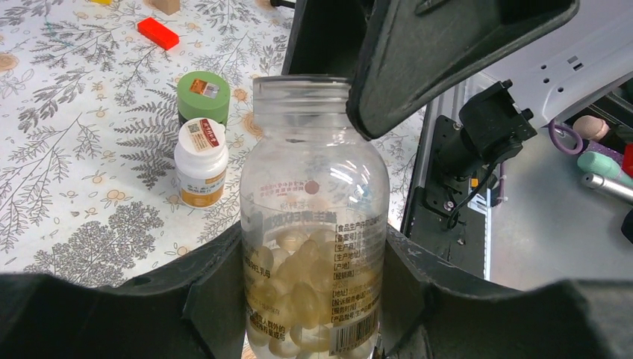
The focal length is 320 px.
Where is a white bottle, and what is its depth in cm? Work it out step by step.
Location: (201, 152)
Opposite edges: (175, 163), (227, 163)
Size in the image = 227 - 175 = 52 px
True size ≈ 4.6 cm
Distance = focal length × true size / size in the image = 320 × 4.6 / 52 = 28.3 cm
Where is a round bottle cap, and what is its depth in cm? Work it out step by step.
Location: (203, 89)
Opposite edges: (177, 93), (229, 99)
Size in the image = √((229 - 177)² + (99 - 93)²) = 52 px
True size ≈ 4.8 cm
Distance = focal length × true size / size in the image = 320 × 4.8 / 52 = 29.5 cm
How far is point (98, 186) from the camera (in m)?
0.337
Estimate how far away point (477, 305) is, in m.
0.050
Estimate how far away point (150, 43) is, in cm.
45.1
